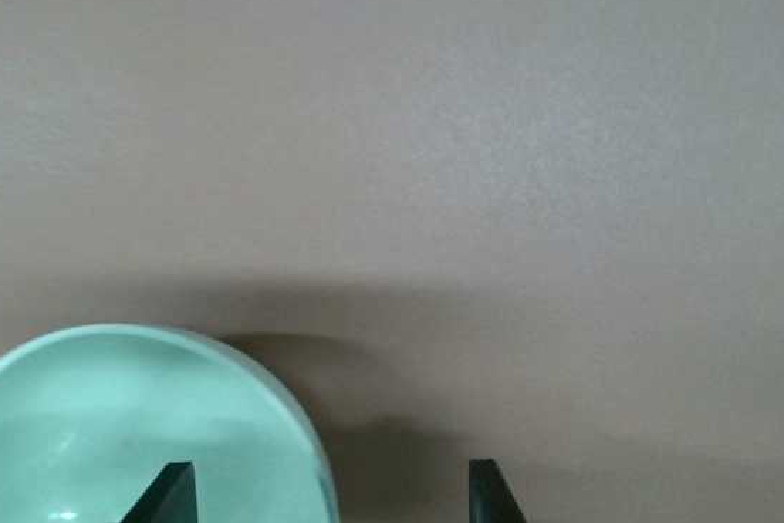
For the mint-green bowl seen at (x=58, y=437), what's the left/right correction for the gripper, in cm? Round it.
11 cm left or so.
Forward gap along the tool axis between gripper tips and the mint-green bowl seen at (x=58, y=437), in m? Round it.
Approximately 0.05 m.
